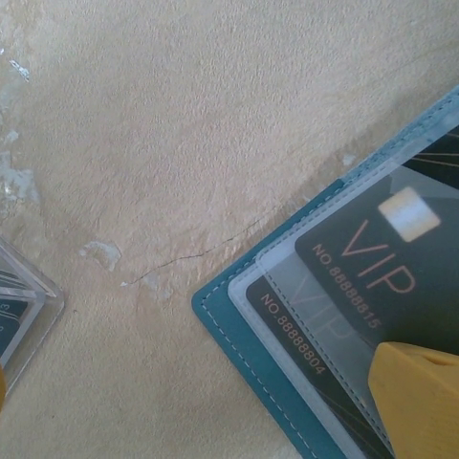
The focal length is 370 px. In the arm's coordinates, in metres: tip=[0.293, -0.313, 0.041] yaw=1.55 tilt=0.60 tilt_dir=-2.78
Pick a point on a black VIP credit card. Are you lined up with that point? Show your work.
Black VIP credit card: pixel (399, 257)
Going straight down, the gripper lands at: (201, 343)
Offset right in the picture ~ 0.052 m
Offset up in the picture ~ 0.027 m
Picture right, in the arm's axes = (cos(yaw), sin(yaw)) = (cos(1.55), sin(1.55)) = (0.021, 1.000)
Picture up, in the arm's axes = (-sin(yaw), cos(yaw)) = (-1.000, 0.021)
Move = offset right * picture right + offset up * picture up = 0.052 * (0.021, 1.000) + 0.027 * (-1.000, 0.021) = (-0.026, 0.053) m
Target = tip + move = (0.293, -0.313) + (-0.026, 0.053) = (0.267, -0.260) m
Distance to move = sqrt((-0.026)**2 + 0.053**2) = 0.059 m
Lined up (within 0.02 m)? 0.059 >= 0.02, so no
